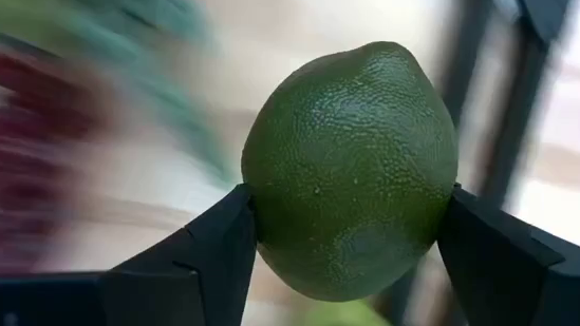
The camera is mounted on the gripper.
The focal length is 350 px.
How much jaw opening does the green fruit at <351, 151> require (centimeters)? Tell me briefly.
About 5.6 centimetres across.

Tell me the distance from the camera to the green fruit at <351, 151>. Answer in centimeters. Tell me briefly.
It's 8.2 centimetres away.

